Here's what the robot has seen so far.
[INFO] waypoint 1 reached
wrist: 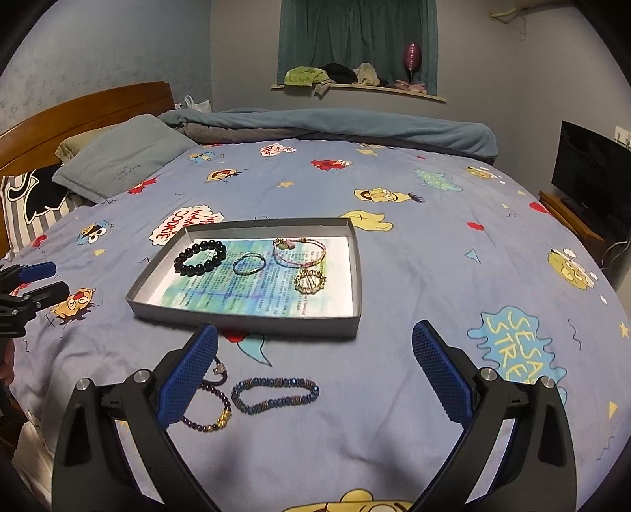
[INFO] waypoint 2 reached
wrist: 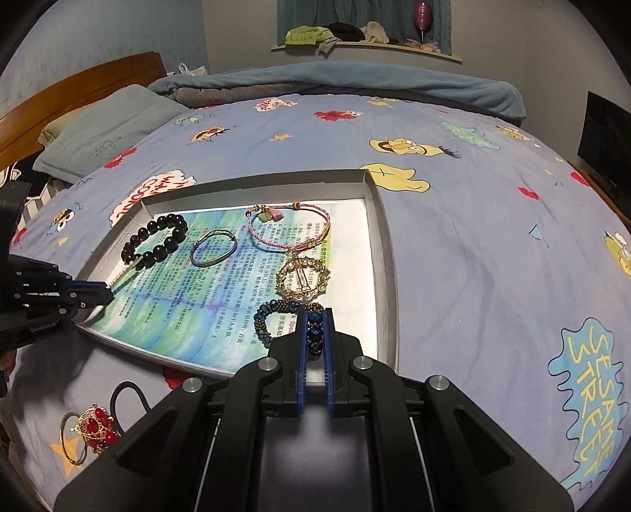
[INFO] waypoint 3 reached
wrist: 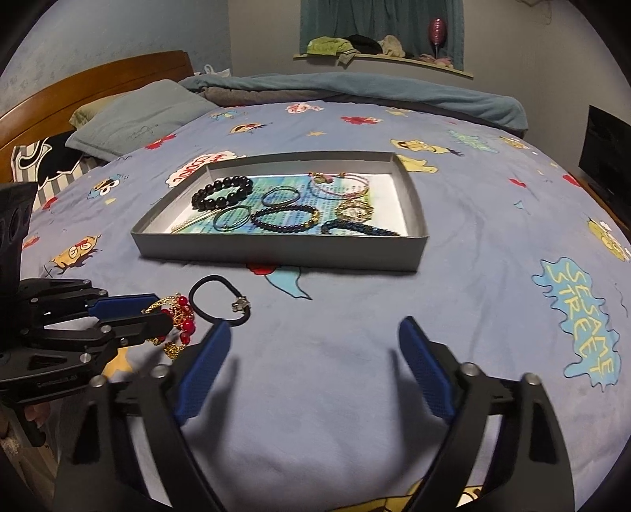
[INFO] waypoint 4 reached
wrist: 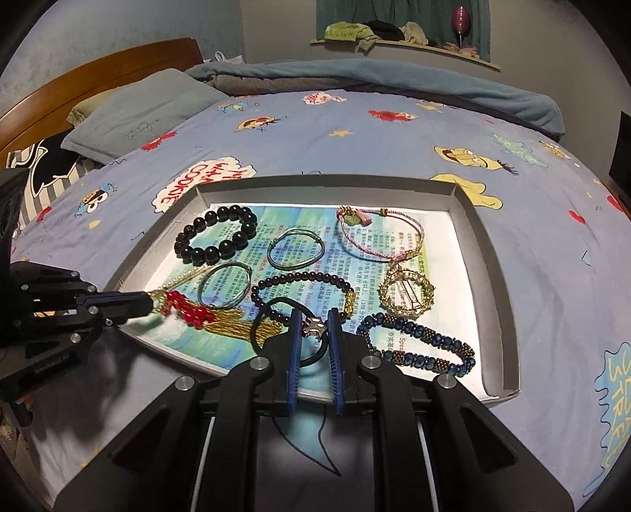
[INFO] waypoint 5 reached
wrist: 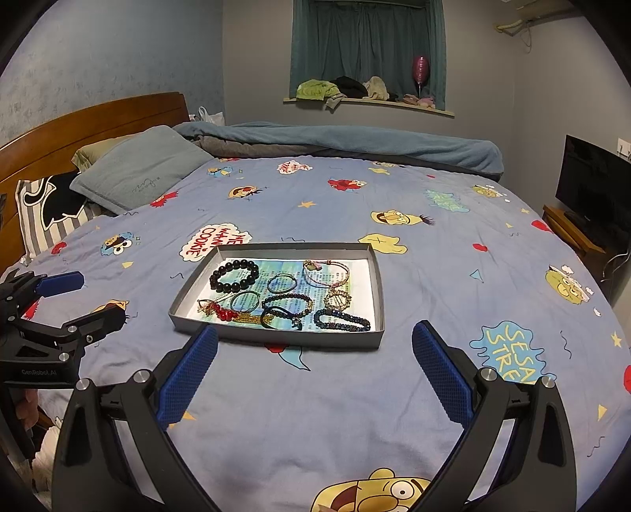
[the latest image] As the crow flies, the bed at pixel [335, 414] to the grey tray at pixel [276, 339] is 0.117 meters.
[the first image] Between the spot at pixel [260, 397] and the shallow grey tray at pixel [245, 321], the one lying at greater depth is the shallow grey tray at pixel [245, 321].
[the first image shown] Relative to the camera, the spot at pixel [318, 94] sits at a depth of 1.847 meters.
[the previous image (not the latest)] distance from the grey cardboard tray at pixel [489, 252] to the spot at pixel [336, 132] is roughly 0.380 meters
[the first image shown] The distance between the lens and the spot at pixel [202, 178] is 0.687 meters.
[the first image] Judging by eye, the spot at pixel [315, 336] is 0.236 meters from the camera.
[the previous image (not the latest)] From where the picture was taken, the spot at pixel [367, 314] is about 0.155 meters away.
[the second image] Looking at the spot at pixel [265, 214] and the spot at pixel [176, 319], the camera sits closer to the spot at pixel [176, 319].
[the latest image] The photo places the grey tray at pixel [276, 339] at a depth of 0.284 meters.
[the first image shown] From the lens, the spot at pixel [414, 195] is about 0.527 meters away.
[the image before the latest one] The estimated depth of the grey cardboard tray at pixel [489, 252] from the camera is 0.135 meters.
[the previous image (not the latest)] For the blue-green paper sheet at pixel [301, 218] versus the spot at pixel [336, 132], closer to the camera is the blue-green paper sheet at pixel [301, 218].
